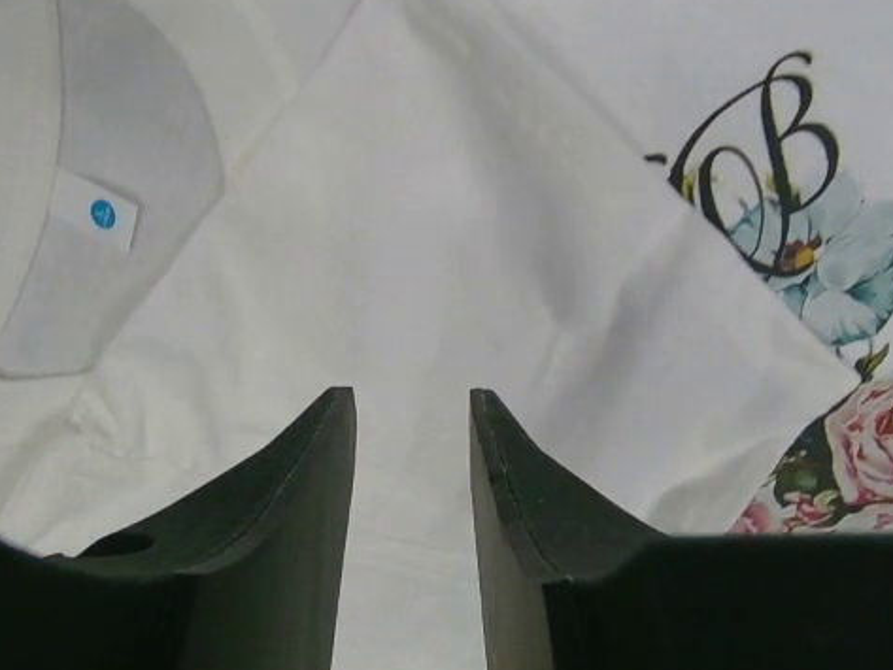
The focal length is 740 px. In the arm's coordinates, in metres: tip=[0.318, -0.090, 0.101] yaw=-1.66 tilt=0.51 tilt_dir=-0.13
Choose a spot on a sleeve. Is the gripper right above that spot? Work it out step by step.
Sleeve: pixel (474, 229)
Spot straight below the gripper: (414, 277)
Gap right in the image: about 0.019 m
Gap up in the image: about 0.016 m
Image right, in the arm's axes = (cos(yaw), sin(yaw)) = (cos(-1.66), sin(-1.66)) = (-0.089, -0.996)
Image up, in the arm's axes = (-sin(yaw), cos(yaw)) = (0.996, -0.089)
Move = gap right * image right + gap up * image up = 0.019 * (-0.089, -0.996) + 0.016 * (0.996, -0.089) = (0.014, -0.020) m
Goal = tip + move = (0.318, -0.090) + (0.014, -0.020) = (0.332, -0.110) m
Length of the move = sqrt(0.014^2 + (-0.020)^2) = 0.024 m
Lined up (within 0.02 m)? 0.024 >= 0.02, so no
